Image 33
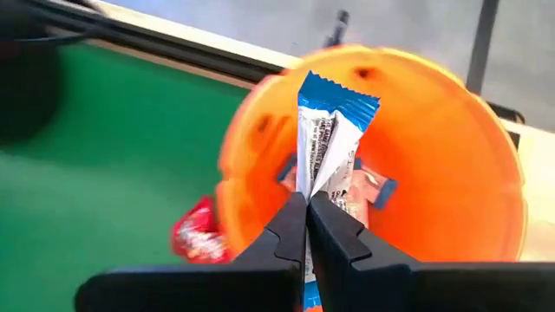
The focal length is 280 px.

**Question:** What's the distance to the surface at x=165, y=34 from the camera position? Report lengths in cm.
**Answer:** I'd say 29.9 cm.

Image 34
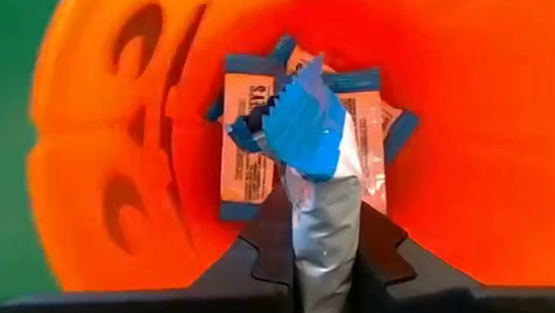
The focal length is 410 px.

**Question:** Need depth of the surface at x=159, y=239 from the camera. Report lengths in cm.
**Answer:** That's 17.2 cm.

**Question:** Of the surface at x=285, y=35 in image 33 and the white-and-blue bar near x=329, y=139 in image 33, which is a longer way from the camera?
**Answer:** The surface at x=285, y=35 in image 33 sits farther back.

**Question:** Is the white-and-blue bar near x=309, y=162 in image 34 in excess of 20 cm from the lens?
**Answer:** No

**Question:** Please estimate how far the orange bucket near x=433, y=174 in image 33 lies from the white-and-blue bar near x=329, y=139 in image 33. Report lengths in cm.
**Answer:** approx 15.7 cm

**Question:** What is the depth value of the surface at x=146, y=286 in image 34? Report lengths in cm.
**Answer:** 14.7 cm, roughly.

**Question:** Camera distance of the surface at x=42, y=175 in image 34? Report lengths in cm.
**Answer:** Around 11.7 cm.

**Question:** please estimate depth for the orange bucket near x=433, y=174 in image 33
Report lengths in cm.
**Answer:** It's about 22.7 cm away.

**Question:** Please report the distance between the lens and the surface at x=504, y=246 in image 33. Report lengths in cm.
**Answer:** The camera is 16.4 cm from the surface at x=504, y=246 in image 33.

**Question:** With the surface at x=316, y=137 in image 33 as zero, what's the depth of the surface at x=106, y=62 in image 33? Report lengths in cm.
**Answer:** 19.9 cm behind.

